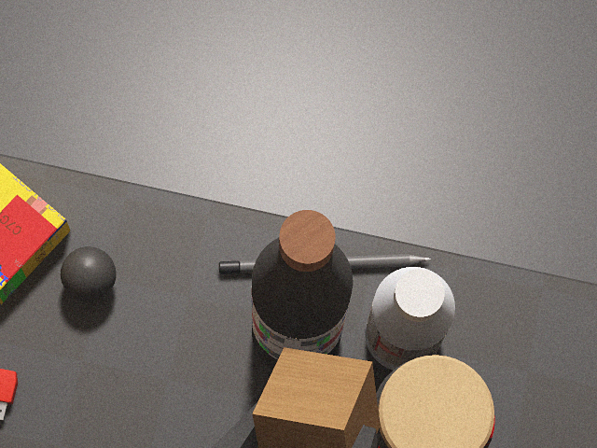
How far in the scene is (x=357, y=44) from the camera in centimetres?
203.8

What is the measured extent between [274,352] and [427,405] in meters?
0.13

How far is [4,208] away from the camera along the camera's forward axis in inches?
41.92

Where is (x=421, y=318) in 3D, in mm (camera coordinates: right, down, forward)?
(74, 57, 968)

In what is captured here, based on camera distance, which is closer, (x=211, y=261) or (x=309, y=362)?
(x=309, y=362)

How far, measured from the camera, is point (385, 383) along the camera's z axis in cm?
94.2

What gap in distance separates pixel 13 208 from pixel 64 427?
14.9 centimetres

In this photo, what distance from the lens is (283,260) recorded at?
873mm

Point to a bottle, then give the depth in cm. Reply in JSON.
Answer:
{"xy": [409, 316], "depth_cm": 96.9}

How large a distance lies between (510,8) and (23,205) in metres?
1.12

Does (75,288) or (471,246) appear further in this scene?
(471,246)

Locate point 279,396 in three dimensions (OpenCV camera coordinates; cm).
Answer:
(-1.0, 9.2, 85.4)

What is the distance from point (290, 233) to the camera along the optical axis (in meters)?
0.85

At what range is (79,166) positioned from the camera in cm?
198.1

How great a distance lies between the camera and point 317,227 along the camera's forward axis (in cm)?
85.5

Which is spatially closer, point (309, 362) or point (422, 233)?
point (309, 362)

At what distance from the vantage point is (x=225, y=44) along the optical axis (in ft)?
6.67

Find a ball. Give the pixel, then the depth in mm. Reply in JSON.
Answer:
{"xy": [88, 273], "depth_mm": 1045}

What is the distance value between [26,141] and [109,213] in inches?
36.34
